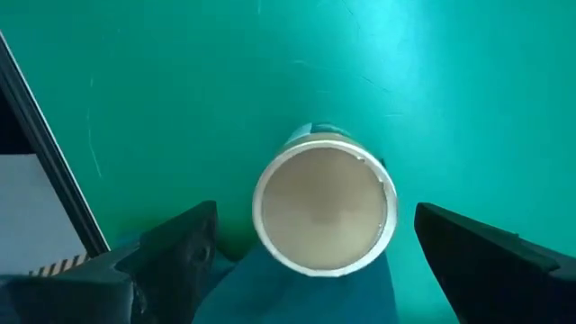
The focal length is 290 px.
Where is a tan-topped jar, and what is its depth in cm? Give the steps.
Position in the image: (325, 209)
Opposite edges: (269, 163), (381, 252)
Size in the image = sqrt((381 - 269)^2 + (252 - 163)^2) = 143 px
Physical size: about 5.7 cm
Distance from the camera = focal length * physical size / size in the image = 290 * 5.7 / 143 = 11.6 cm
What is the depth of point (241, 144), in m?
0.23
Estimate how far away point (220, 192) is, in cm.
23.6
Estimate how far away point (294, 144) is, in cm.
11.4
